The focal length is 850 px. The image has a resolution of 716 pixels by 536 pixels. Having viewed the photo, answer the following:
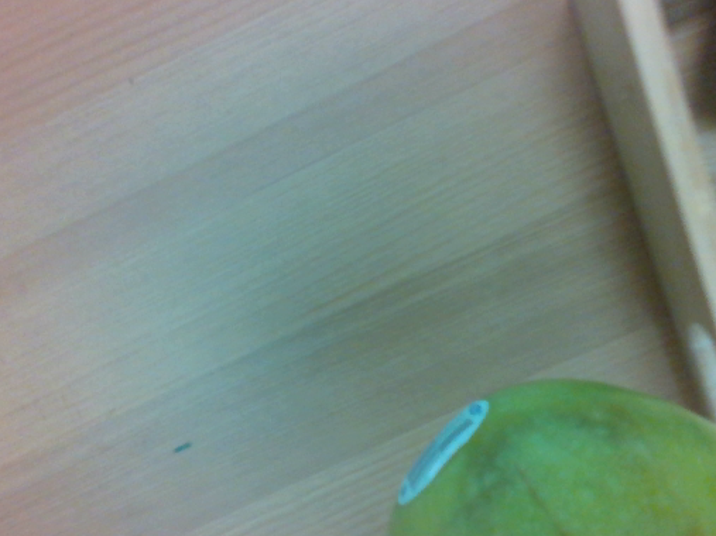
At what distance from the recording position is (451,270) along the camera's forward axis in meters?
0.233

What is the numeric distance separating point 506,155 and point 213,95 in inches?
3.12

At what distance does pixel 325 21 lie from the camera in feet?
0.734

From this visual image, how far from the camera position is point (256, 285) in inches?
9.25

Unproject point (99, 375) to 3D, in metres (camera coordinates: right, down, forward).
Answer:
(-0.070, 0.029, 0.233)

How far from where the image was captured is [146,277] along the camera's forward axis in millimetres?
234

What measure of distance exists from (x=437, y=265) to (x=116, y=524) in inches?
4.44

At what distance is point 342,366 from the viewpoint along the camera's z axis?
233mm

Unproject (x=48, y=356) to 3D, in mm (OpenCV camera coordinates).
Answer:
(-84, 24, 234)

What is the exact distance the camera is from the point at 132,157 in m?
0.230

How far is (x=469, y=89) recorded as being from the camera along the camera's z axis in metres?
0.227

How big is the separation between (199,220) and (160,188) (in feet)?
0.044

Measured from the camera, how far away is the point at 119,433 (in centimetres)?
23.3

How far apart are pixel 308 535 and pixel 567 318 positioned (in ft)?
0.304

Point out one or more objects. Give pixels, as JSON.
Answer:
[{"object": "apple", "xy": [602, 512]}]
